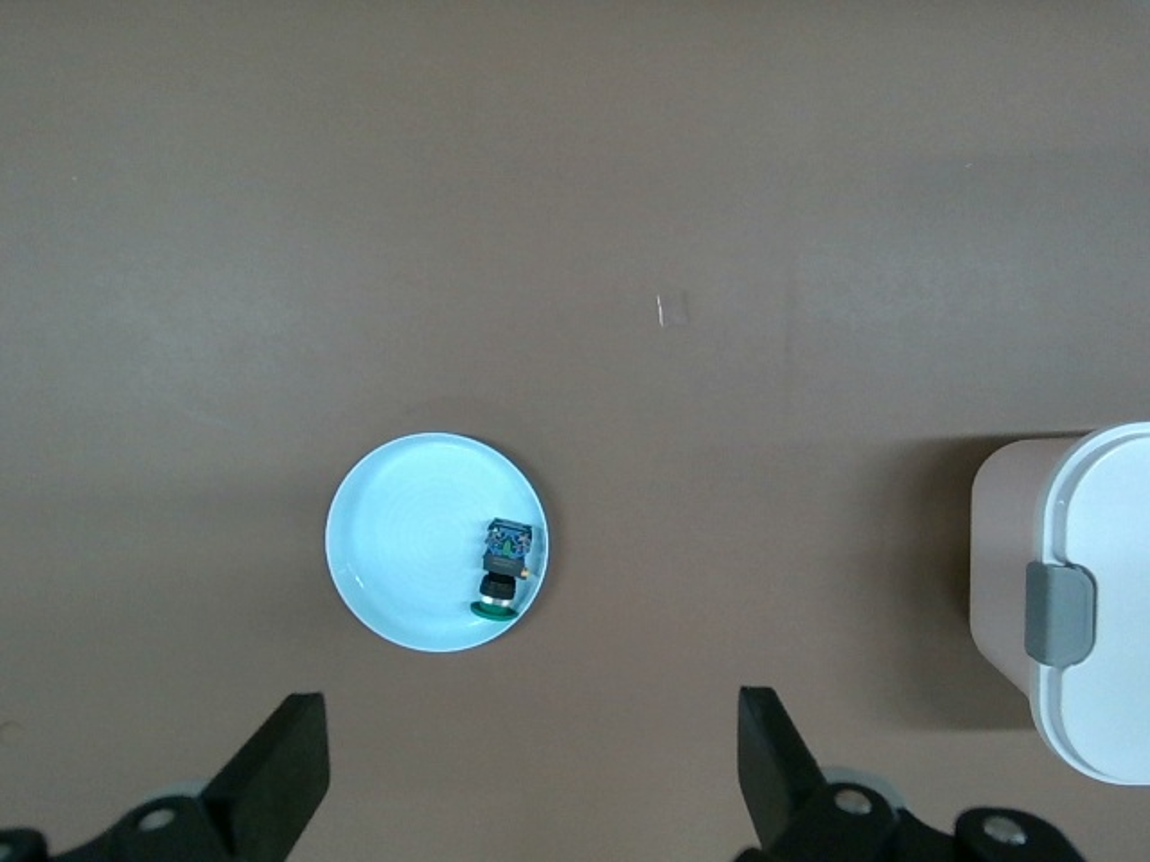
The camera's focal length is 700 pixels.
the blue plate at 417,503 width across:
18.3 centimeters
